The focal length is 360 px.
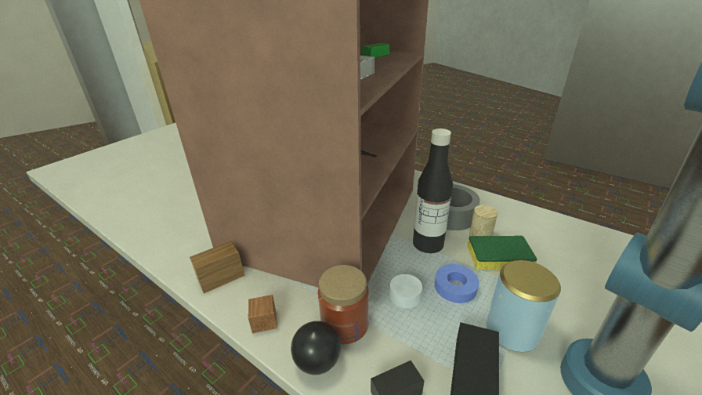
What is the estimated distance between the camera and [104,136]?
7.149ft

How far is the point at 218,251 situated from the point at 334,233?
0.219 meters

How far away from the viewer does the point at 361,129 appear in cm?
77.8

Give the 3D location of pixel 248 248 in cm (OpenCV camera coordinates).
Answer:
(-17.9, 9.0, 63.2)

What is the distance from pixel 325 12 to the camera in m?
0.375

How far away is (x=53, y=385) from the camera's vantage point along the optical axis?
1199 mm

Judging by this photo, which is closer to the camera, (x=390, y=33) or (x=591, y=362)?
(x=591, y=362)

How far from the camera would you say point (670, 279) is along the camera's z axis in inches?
12.86

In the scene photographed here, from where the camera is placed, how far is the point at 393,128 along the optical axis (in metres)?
0.781

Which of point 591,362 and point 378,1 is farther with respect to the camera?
point 378,1

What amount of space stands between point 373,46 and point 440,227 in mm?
350

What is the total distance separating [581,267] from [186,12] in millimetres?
731

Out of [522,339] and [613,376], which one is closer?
[613,376]

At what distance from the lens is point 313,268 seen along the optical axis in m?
0.593

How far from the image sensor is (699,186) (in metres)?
0.262

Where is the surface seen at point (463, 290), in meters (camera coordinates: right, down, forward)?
(0.180, 0.148, 0.577)

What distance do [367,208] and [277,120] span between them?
177mm

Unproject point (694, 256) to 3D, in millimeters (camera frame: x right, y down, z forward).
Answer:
(283, 49, 297)

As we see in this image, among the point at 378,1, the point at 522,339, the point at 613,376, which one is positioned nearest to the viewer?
the point at 613,376

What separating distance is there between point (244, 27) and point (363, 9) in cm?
35.4

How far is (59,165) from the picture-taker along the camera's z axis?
3.376 feet

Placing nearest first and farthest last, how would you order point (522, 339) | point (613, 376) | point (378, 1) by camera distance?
point (613, 376) → point (522, 339) → point (378, 1)

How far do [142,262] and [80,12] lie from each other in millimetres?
1912
